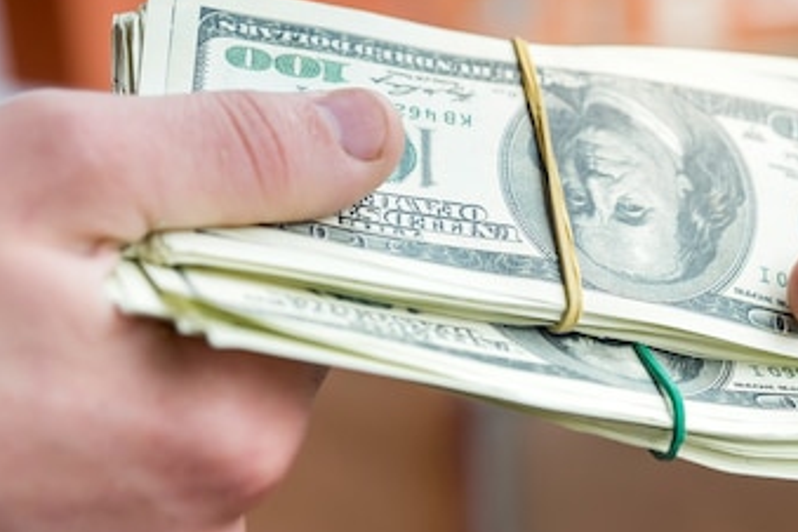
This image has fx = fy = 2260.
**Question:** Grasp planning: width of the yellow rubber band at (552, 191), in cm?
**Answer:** 0.3 cm

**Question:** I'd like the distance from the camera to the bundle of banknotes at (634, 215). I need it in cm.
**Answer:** 43.2 cm

